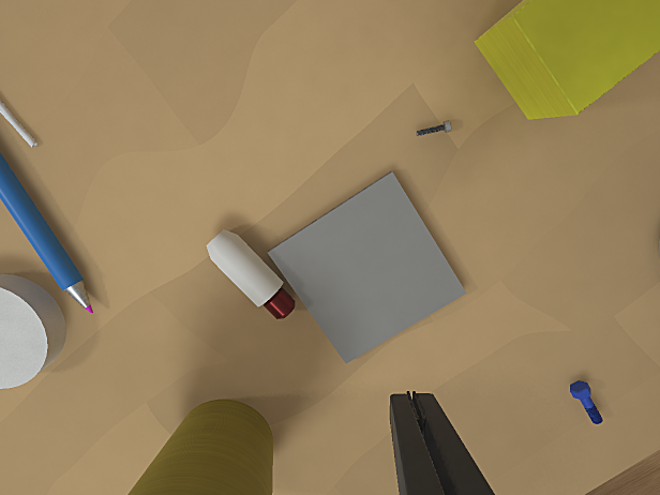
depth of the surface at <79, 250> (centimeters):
24.3
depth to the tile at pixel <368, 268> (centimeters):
24.0
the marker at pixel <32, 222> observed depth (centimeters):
22.9
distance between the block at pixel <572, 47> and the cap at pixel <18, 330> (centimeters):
29.2
